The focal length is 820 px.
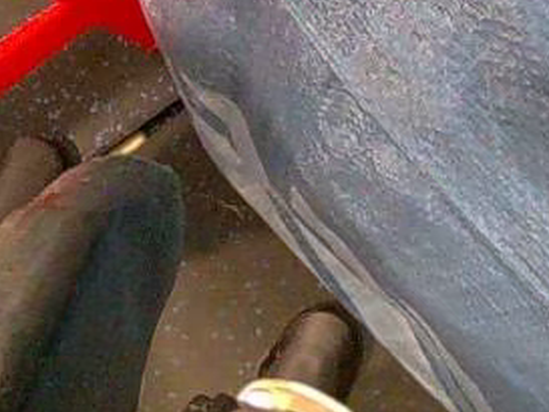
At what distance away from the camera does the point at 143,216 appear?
87 mm

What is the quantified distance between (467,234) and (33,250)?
5.68 inches

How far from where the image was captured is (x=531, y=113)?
137 millimetres

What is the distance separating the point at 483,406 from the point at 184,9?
18.5 cm

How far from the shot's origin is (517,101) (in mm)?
138

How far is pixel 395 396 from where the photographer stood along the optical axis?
0.674 metres

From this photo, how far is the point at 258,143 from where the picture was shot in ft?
1.071

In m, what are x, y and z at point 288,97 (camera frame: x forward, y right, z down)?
(0.256, 0.004, -0.034)

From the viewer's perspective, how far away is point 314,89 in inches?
8.94

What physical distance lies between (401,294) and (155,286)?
18.4 cm

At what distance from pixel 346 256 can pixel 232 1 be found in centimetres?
10.8

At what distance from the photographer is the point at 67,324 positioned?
0.227 ft

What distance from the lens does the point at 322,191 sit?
26.5cm

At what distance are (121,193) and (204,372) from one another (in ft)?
2.142

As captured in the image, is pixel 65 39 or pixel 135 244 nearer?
pixel 135 244

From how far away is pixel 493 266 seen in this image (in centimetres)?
20.1

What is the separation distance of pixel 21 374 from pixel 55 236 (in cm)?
1.4

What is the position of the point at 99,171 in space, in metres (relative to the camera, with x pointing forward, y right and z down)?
(0.088, -0.019, -0.004)

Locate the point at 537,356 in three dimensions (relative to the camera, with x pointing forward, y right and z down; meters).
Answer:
(0.219, 0.071, 0.040)
